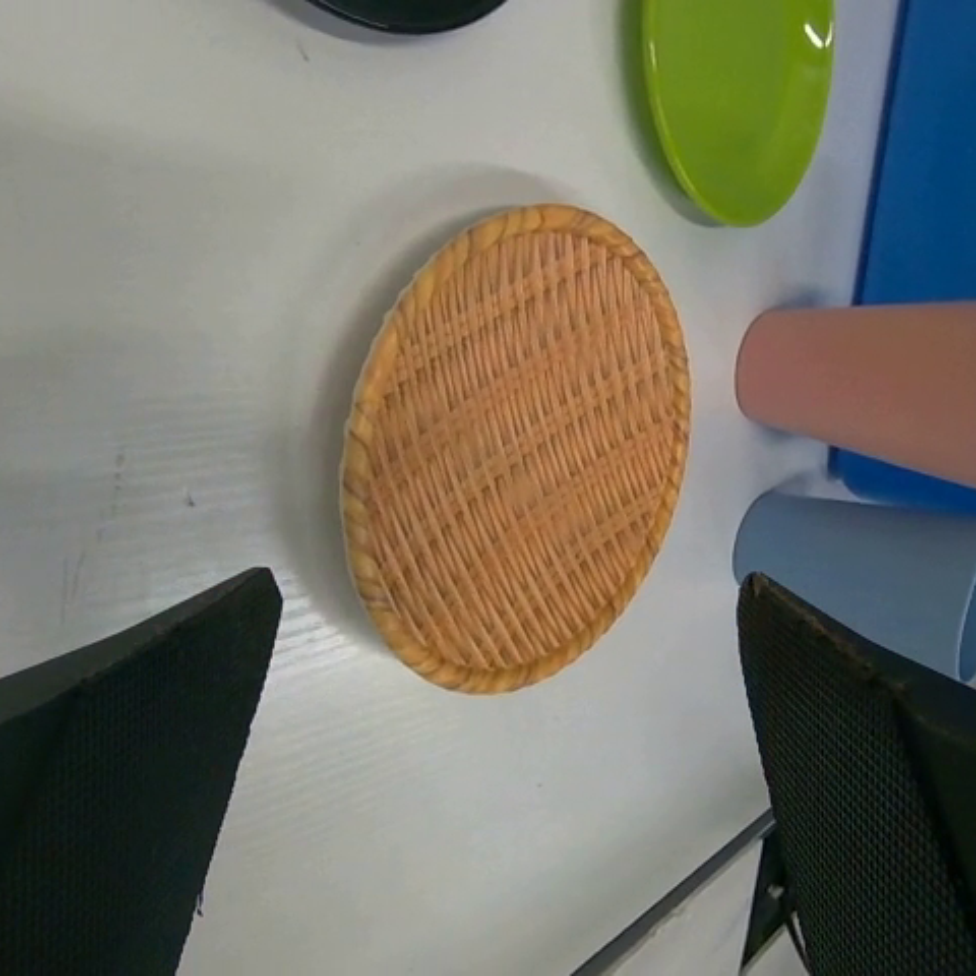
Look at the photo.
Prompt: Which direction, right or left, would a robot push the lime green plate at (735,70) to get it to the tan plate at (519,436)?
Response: left

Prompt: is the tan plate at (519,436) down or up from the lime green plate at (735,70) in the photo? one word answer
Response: down

